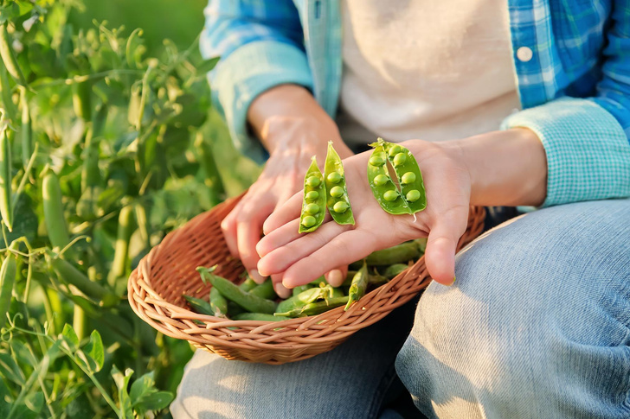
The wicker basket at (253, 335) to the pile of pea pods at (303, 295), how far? 3 inches
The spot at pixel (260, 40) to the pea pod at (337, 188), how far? 11 inches
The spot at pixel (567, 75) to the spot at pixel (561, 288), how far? 10 inches
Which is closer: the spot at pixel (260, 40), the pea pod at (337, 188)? The pea pod at (337, 188)
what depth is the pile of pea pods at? 30 inches
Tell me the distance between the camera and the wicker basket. 27 inches
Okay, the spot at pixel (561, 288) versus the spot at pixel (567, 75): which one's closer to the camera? The spot at pixel (561, 288)
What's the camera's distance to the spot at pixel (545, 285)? 26 inches
